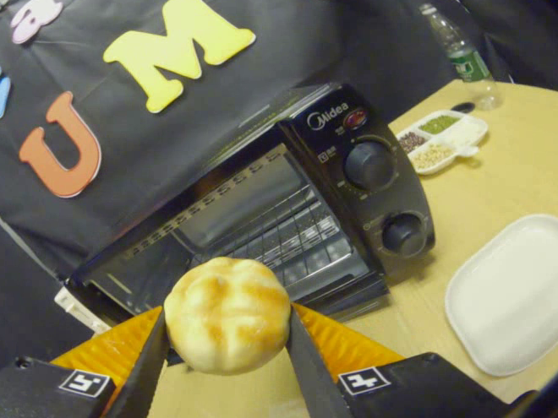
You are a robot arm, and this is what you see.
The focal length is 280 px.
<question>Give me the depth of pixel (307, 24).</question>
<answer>Approximately 20.3 inches.</answer>
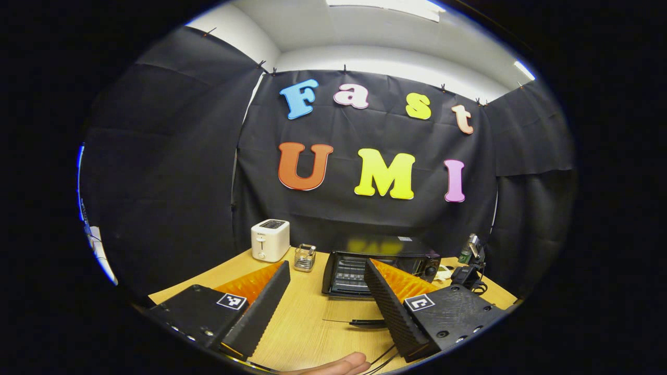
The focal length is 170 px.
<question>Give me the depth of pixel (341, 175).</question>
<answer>Approximately 33.8 inches.</answer>
